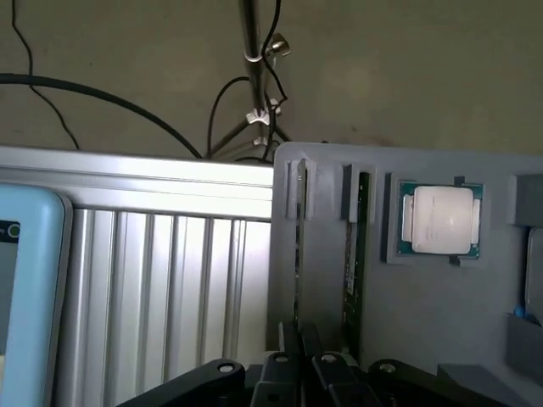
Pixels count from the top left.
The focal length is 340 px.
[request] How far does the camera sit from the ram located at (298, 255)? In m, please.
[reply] I'd estimate 0.221 metres.
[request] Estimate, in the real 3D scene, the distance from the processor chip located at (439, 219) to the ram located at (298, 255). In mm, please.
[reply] ~92 millimetres
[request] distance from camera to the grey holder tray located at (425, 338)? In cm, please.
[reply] That's 22.4 centimetres.
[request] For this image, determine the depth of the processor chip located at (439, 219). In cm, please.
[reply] That's 20.8 centimetres.
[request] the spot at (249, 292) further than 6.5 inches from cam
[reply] Yes
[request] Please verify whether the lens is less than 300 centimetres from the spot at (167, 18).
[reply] Yes
